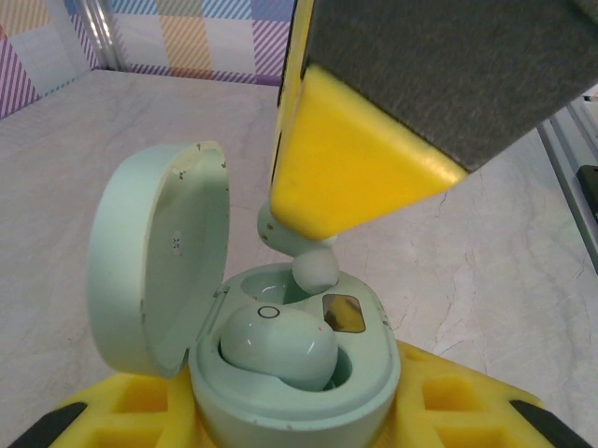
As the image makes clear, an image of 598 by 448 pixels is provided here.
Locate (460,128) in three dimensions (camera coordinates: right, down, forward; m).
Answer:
(0.028, -0.016, 0.060)

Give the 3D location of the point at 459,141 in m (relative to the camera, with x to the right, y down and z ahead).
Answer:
(0.028, -0.014, 0.061)

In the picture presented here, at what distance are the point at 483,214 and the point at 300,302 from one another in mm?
319

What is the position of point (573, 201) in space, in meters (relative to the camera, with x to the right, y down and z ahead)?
(0.276, -0.024, 0.358)

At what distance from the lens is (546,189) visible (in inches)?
14.54

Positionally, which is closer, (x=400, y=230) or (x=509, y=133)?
(x=509, y=133)

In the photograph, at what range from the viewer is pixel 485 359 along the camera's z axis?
9.34 inches

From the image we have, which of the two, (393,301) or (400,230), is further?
(400,230)

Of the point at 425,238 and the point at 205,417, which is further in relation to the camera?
the point at 425,238

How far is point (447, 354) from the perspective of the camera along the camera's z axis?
9.46 inches

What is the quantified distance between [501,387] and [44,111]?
2.104 ft

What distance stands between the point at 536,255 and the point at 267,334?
320 millimetres

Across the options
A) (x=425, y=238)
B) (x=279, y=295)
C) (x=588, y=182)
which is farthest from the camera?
(x=588, y=182)

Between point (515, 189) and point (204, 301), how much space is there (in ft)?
1.253

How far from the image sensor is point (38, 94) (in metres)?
0.590

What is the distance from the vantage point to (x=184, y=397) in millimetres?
63

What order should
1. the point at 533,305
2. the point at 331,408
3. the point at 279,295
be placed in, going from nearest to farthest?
the point at 331,408 → the point at 279,295 → the point at 533,305

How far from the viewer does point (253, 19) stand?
0.599 meters

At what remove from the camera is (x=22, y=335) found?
0.256 meters

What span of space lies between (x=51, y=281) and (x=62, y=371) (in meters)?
0.087

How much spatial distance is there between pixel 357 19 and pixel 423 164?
2.6 cm

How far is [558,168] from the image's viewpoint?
40.1 centimetres

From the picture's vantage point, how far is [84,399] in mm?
62
